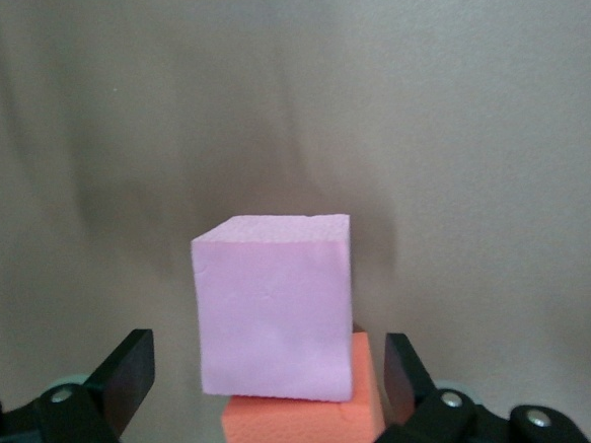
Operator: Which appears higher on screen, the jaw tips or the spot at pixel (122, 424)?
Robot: The jaw tips
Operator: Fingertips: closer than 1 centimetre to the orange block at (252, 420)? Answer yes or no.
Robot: No
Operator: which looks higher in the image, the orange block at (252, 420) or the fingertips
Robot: The fingertips
